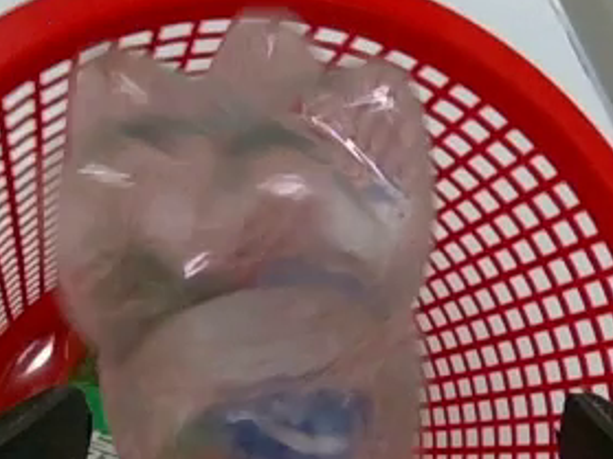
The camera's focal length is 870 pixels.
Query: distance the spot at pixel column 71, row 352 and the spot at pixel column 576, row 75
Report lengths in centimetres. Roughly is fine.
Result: 36 cm
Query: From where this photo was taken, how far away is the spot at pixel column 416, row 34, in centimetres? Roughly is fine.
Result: 27 cm
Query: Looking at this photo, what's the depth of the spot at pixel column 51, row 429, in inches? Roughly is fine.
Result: 5 in
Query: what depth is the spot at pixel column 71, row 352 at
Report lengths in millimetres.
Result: 374 mm
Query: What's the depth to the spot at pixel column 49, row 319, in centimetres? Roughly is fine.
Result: 37 cm
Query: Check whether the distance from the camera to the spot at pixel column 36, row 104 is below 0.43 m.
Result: Yes
